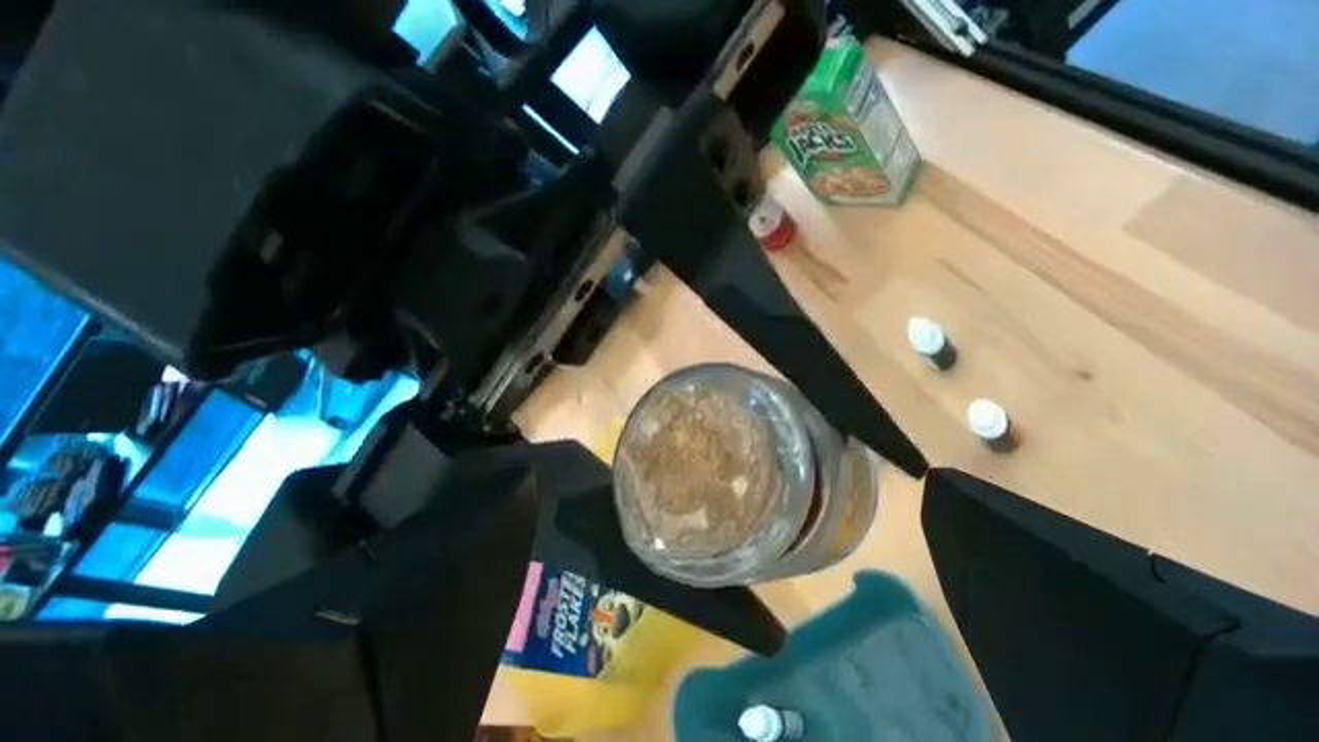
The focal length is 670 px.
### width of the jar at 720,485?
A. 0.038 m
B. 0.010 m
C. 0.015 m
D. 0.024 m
A.

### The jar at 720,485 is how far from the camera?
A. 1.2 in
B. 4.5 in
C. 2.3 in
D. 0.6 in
B.

